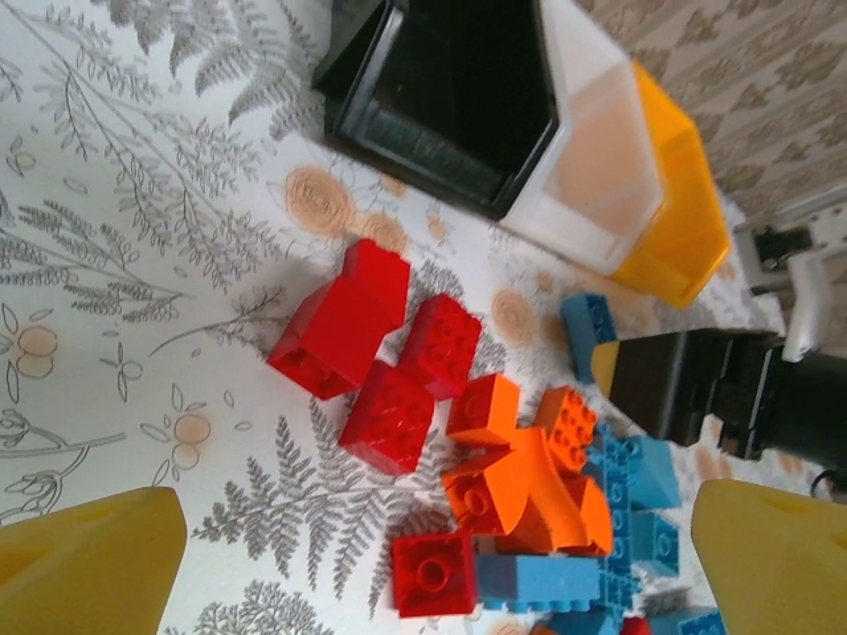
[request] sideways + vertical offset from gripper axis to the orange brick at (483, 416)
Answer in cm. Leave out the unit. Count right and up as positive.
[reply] +2.5, -8.4
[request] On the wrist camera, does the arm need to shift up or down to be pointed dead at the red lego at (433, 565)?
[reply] down
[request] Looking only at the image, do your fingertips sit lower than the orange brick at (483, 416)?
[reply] yes
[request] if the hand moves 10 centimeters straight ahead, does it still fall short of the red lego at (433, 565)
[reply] no
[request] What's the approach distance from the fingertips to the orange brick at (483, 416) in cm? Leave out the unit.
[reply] 14.1
